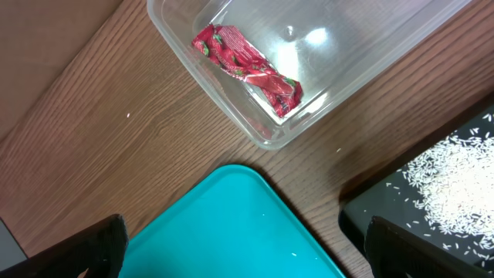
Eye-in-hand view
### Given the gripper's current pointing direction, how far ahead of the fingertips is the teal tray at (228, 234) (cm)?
roughly 19.4 cm

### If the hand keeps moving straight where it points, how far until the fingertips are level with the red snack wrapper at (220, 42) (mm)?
roughly 220 mm

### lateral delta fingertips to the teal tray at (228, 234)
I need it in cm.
left: 2.4 cm

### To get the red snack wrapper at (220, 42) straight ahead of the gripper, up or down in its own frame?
up

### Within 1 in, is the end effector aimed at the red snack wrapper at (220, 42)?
no

